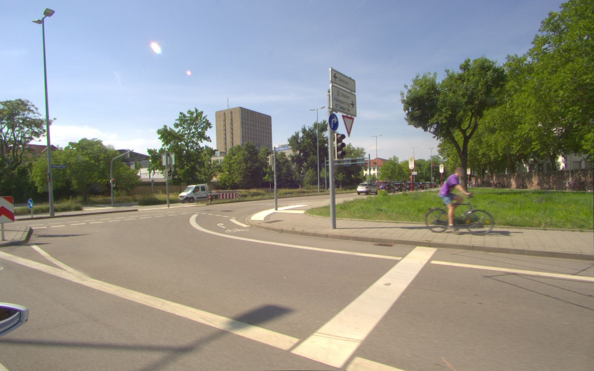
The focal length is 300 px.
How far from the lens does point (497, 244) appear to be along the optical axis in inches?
296

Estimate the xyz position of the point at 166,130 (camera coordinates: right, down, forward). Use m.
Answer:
(-21.18, -9.40, 49.33)

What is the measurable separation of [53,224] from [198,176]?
120 ft

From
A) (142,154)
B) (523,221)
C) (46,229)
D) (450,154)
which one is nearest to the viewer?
(523,221)

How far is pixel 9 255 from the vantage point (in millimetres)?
7286

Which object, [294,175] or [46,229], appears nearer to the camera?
[46,229]

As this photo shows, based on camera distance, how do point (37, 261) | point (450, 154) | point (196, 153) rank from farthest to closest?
1. point (450, 154)
2. point (196, 153)
3. point (37, 261)

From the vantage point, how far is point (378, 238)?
870 centimetres

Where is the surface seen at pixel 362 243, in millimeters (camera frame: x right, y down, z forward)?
(1860, 1421, 8647)

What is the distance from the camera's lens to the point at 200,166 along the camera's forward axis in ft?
163

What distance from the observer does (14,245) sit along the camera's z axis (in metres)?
8.86

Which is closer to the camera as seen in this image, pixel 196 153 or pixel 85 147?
pixel 85 147

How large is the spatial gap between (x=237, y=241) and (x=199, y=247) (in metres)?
1.17

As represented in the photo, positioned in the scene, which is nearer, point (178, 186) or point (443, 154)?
point (178, 186)

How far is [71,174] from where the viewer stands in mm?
36845

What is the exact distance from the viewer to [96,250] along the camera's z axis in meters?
7.88

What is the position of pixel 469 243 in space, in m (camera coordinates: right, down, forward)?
(4.39, 1.28, 7.75)

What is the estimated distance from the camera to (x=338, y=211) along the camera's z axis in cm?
1436

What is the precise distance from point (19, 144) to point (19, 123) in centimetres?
568

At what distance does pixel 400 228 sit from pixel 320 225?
9.57 feet

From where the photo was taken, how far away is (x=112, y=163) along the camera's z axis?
123 feet

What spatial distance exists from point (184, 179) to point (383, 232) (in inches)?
1749

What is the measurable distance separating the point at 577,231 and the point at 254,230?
9930mm
